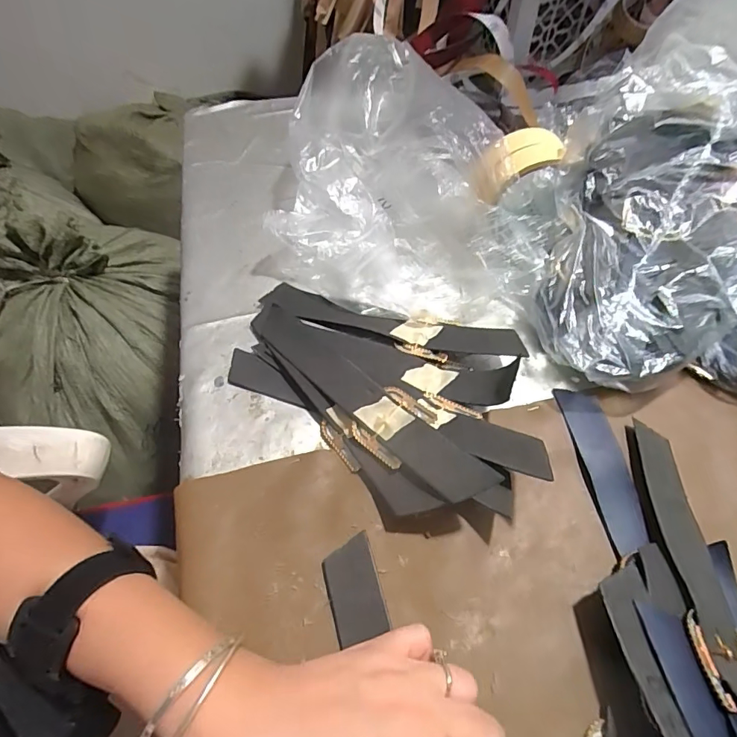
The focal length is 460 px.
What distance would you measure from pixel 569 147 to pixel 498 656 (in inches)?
14.66

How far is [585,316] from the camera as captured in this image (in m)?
0.347

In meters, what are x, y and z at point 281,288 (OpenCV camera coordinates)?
(-0.081, -0.075, 0.425)

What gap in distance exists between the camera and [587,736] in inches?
9.53

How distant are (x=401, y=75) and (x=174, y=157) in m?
0.779

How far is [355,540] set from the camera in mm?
299

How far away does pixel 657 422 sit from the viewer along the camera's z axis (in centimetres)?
34.9

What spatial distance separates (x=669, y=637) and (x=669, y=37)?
53.9cm

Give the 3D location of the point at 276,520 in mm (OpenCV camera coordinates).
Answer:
(-61, 101, 304)

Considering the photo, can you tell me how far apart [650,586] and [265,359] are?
1.002 feet

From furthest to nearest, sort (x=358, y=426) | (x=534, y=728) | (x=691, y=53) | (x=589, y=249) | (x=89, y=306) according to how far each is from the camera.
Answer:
(x=89, y=306)
(x=691, y=53)
(x=589, y=249)
(x=358, y=426)
(x=534, y=728)

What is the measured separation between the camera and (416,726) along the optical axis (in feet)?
0.680

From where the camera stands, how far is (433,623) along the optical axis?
274 millimetres

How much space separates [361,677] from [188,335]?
0.961 feet

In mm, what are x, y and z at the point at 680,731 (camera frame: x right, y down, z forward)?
(148, 172, 216)

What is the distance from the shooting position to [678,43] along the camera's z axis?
447 mm

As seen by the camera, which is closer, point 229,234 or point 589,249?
point 589,249

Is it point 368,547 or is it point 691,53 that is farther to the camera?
point 691,53

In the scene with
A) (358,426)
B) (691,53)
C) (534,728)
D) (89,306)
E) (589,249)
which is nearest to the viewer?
(534,728)

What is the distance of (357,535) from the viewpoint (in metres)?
0.301

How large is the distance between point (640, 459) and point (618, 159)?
0.236 m

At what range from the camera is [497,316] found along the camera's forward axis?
41.6 centimetres

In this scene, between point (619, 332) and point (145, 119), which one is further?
point (145, 119)
